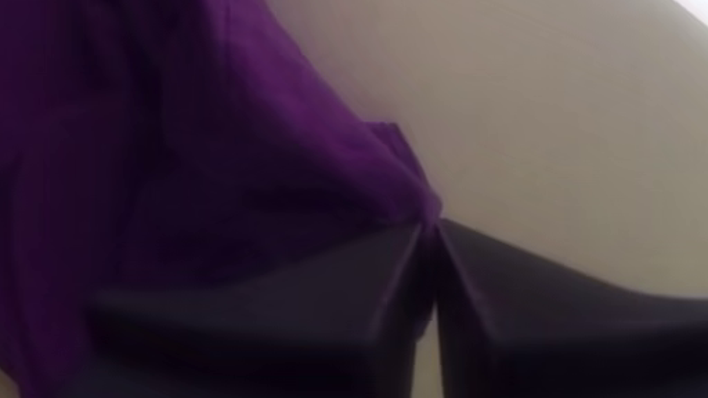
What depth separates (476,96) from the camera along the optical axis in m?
0.28

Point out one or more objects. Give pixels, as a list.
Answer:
- cloth [226,108]

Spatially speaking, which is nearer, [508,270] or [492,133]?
[508,270]

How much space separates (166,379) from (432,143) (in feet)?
0.75

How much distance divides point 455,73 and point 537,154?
7.1 cm

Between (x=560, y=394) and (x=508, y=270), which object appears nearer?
(x=560, y=394)

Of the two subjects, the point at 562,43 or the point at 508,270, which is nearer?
the point at 508,270

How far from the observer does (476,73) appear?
283 mm

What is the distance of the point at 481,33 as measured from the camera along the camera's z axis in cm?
29.6

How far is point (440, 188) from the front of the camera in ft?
0.82

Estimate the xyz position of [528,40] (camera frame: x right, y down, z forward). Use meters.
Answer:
(0.121, -0.109, 0.302)

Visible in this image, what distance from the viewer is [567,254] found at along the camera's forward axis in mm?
245

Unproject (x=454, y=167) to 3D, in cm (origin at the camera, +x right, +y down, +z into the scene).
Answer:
(5.5, -1.7, 25.5)

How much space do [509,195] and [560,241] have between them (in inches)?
1.56

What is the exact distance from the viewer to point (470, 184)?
0.831 feet

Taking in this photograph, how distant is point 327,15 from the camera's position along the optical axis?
0.924ft

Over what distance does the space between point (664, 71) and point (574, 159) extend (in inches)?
5.77

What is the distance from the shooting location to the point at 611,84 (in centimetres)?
29.9
